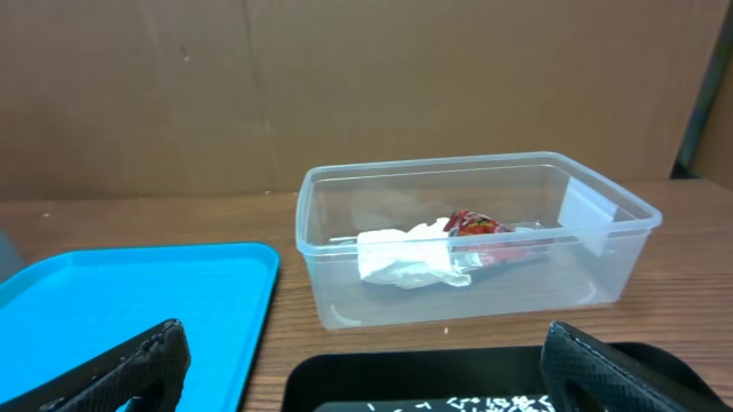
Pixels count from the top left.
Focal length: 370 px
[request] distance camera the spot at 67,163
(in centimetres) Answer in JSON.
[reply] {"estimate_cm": 62.8}
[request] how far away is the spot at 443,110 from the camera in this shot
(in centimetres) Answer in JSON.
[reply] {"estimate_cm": 58.0}
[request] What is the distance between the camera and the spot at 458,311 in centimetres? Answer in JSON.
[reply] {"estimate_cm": 34.2}
